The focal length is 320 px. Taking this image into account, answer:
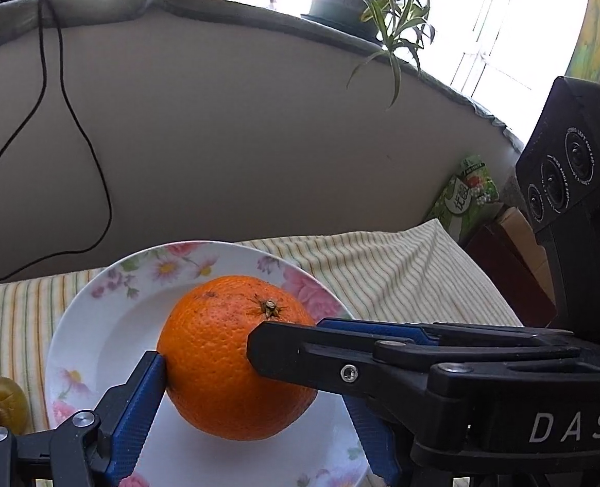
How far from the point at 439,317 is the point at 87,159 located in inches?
16.15

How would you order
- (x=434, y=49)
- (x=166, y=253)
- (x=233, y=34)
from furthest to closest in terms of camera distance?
(x=434, y=49) > (x=233, y=34) > (x=166, y=253)

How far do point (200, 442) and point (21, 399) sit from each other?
0.316 feet

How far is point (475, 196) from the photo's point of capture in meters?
0.680

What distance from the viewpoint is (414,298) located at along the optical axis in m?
0.282

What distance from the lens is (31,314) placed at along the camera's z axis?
142 millimetres

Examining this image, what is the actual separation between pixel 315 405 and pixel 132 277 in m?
0.130

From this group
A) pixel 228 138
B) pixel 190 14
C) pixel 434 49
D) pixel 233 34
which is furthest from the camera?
pixel 434 49

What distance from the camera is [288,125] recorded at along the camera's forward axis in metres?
0.417

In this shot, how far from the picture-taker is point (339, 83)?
0.408 m

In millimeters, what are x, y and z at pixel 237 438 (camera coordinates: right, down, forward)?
(-22, 76, 105)

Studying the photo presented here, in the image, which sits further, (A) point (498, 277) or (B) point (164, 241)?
(A) point (498, 277)

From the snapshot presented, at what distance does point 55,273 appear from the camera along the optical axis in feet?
1.170

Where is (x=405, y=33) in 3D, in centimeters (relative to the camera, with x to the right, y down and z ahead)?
(13.0, -24.3, 29.4)

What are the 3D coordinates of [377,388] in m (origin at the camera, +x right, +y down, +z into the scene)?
(0.019, 0.034, 0.068)

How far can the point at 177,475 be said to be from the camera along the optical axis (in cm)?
10.8

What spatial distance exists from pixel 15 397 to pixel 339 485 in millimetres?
163

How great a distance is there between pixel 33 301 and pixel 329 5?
1.685 ft

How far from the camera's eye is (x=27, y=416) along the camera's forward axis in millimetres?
96

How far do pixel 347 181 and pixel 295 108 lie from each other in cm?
19.3

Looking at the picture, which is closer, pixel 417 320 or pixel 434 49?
pixel 417 320

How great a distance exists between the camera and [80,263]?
0.375 meters

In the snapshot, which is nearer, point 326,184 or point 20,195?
point 20,195
